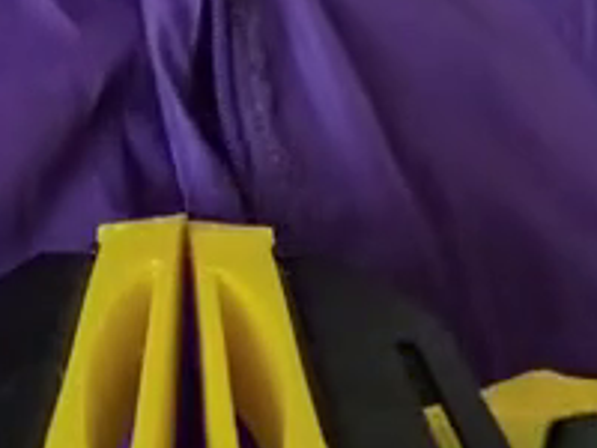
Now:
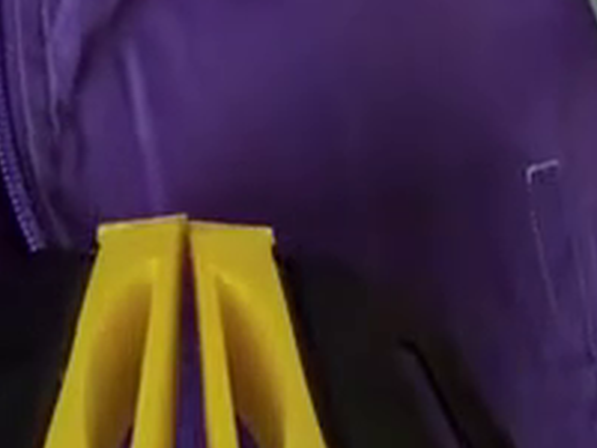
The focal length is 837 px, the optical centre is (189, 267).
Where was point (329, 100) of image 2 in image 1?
[479, 332]
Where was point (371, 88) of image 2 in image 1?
[515, 313]
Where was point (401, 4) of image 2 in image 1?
[537, 220]
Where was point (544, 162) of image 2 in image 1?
out of view
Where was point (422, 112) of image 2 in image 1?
[560, 329]
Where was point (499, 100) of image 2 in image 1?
out of view
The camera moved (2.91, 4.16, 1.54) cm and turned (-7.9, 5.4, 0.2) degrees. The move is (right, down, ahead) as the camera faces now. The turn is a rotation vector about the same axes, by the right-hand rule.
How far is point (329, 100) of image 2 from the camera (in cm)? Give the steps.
Match in image 1: (479, 332)
Lens distortion: too large to triangulate
Estimated depth ≈ 29.4 cm
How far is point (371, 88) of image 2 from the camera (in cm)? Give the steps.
Match in image 1: (515, 313)
Lens distortion: too large to triangulate
Estimated depth ≈ 31.1 cm
